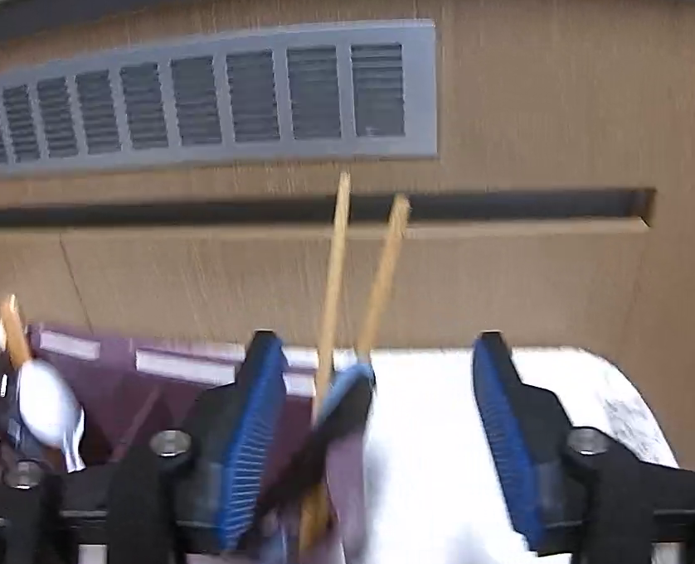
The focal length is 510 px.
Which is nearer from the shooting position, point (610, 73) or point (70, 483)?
point (70, 483)

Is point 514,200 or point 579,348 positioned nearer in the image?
point 514,200

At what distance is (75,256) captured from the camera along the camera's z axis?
366mm

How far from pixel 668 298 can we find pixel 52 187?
47.0 cm

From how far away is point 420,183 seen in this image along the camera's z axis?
1.001ft

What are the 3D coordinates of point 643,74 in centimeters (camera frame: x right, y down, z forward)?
(17.9, -12.1, 25.1)

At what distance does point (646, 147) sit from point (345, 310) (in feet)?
0.763

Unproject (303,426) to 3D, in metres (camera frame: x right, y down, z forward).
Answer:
(-0.018, 0.059, 0.203)

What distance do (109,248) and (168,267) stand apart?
1.99 inches

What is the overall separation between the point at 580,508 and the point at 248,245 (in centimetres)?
29.8

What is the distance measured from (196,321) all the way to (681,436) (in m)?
0.467

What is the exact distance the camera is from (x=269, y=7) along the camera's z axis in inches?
10.07

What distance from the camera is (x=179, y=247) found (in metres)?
0.351

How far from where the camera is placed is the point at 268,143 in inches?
11.81

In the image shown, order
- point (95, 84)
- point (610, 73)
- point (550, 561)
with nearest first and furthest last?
point (550, 561) < point (610, 73) < point (95, 84)

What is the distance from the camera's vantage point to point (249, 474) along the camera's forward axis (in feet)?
0.302

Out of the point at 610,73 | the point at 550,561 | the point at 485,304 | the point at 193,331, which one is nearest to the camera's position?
the point at 550,561

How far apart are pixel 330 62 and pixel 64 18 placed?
184mm

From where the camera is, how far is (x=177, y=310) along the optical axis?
37.9 cm

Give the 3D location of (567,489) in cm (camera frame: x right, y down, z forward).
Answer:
(3.6, 3.6, 7.5)

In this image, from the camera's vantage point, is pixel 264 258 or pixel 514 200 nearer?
pixel 514 200

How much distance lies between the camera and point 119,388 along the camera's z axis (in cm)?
22.1

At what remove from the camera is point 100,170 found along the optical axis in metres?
0.321
